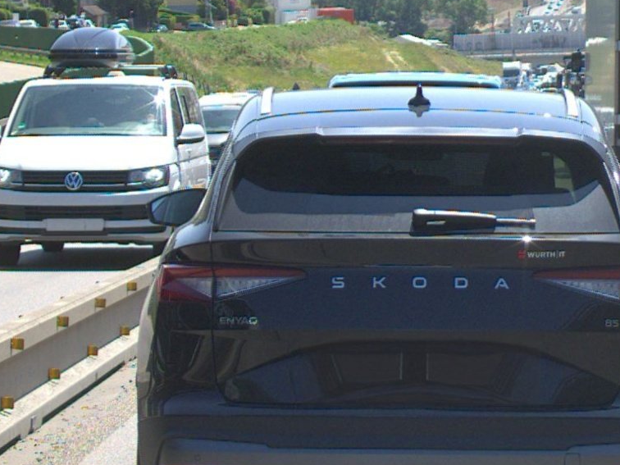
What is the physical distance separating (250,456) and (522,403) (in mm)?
812

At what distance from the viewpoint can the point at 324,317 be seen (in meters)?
8.06

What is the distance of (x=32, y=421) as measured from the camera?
13.1m

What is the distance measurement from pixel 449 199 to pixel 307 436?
806mm

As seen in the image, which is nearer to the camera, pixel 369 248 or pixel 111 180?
pixel 369 248

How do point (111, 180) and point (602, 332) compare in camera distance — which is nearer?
point (602, 332)

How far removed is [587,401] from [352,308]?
2.43ft

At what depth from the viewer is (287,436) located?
27.0ft

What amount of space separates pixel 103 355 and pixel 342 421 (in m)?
7.67

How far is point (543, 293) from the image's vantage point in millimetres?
8192

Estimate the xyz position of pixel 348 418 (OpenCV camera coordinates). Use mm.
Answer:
(111, 535, 8154)

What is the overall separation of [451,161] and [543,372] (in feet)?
2.27

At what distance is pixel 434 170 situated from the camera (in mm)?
8389

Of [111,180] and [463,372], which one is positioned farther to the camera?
[111,180]

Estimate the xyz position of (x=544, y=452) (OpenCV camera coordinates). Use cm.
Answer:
(68, 63, 814)

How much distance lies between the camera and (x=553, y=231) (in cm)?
825

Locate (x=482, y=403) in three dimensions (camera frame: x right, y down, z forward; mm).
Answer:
(505, 494, 8199)

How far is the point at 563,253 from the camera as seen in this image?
26.8 ft

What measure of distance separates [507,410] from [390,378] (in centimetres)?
36

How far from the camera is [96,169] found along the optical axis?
28.8m

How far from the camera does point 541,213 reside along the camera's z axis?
827 centimetres
